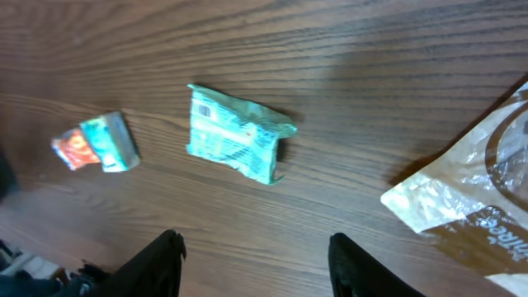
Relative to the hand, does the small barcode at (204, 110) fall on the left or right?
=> Left.
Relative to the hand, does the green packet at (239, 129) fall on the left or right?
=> Left.
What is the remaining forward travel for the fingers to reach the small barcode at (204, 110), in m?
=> Estimated 0.181 m.
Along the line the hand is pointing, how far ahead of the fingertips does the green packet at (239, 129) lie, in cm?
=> 16.0 cm more.
